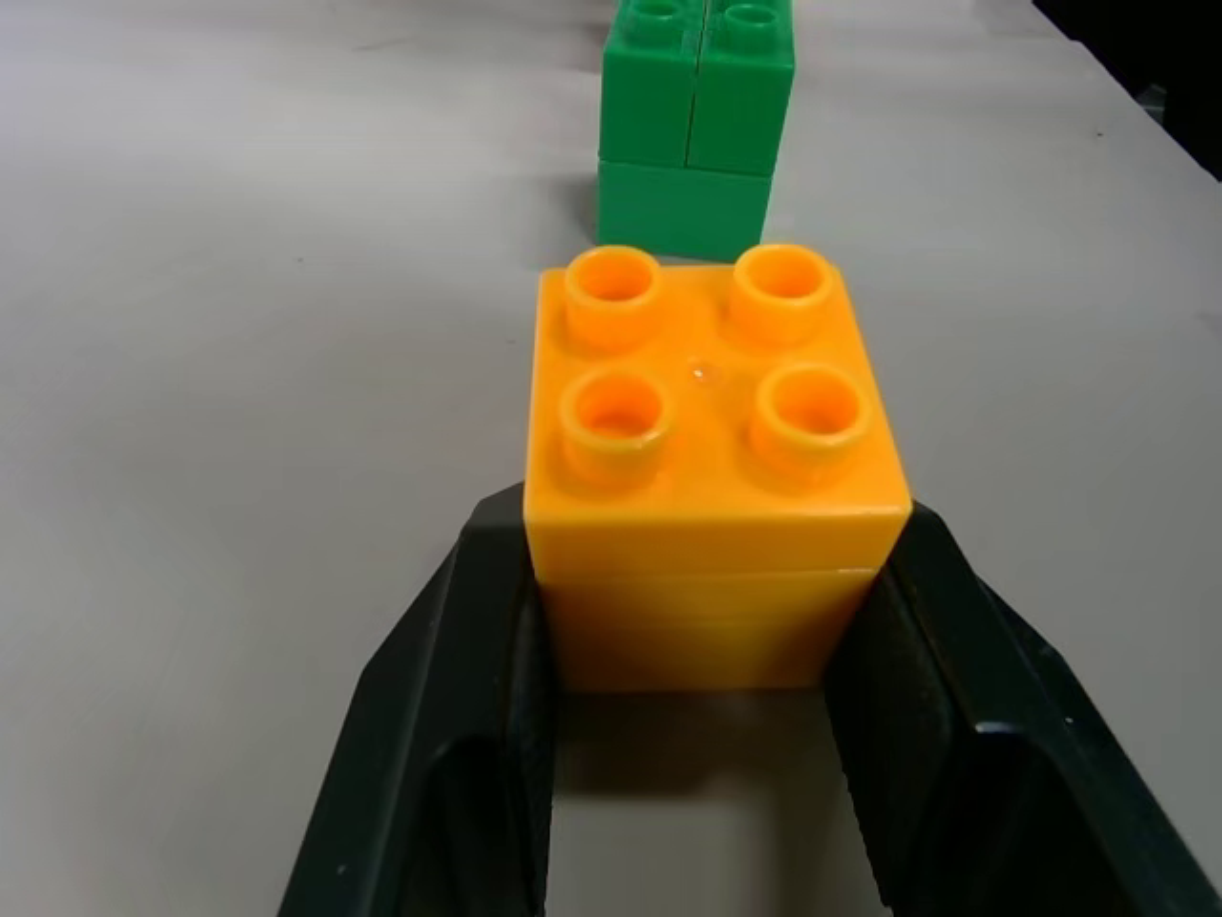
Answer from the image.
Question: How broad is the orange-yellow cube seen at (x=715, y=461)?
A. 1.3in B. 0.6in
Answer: A

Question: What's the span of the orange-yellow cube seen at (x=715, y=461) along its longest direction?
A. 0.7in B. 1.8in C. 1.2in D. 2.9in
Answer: B

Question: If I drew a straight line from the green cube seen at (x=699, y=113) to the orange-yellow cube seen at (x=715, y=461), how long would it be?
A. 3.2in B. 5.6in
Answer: A

